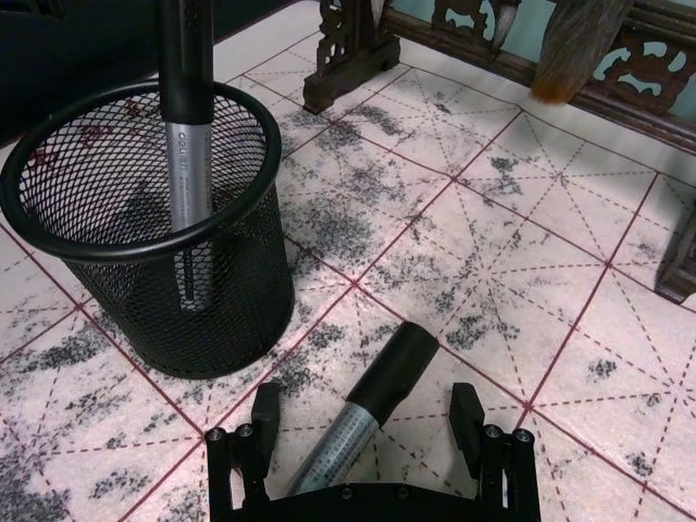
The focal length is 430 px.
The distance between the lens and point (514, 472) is 123 mm.
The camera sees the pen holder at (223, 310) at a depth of 162 mm.
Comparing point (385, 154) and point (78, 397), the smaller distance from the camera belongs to point (78, 397).
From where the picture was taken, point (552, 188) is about 266 mm away.
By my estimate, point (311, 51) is 357 mm from the camera.
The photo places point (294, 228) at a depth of 247 mm.
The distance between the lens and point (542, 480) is 171 mm.
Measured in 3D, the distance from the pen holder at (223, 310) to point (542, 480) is 144 mm.
